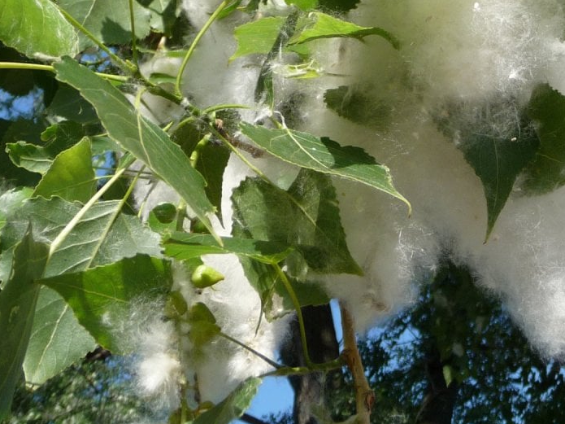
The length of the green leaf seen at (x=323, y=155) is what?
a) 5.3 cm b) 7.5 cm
b
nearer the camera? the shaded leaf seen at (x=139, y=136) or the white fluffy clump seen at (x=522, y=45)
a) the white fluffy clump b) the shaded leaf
b
